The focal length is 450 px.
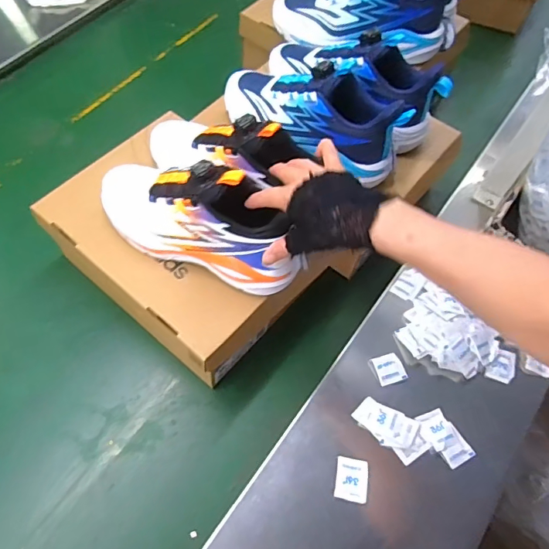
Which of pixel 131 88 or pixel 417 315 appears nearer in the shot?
pixel 417 315

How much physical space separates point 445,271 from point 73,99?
2.779 feet

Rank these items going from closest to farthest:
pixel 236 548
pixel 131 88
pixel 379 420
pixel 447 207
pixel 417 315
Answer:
pixel 236 548
pixel 379 420
pixel 417 315
pixel 447 207
pixel 131 88

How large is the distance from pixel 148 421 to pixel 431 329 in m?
0.385

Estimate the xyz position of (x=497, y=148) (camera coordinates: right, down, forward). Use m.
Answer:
(0.364, -0.205, 0.787)

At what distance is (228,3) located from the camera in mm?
1033

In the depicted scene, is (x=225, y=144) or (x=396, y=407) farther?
(x=396, y=407)

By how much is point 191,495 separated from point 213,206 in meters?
0.338

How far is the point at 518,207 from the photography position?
0.643 meters

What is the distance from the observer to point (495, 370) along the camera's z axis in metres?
0.598

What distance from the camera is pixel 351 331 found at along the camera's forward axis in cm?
62.7

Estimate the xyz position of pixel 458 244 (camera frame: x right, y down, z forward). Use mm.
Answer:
(141, -22, 365)

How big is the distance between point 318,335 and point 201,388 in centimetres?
17.6

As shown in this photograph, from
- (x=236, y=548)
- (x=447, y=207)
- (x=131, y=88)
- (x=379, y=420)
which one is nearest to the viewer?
(x=236, y=548)

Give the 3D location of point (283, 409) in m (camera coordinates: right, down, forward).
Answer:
(0.010, 0.178, 0.591)

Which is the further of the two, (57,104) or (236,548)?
(57,104)

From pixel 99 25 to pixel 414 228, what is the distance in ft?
2.873

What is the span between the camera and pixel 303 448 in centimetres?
53.3

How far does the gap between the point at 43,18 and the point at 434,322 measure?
0.972 m

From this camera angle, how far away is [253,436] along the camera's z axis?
57.4 centimetres

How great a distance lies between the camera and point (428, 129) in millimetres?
658

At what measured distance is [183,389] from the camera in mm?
585

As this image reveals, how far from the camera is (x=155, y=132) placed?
603mm
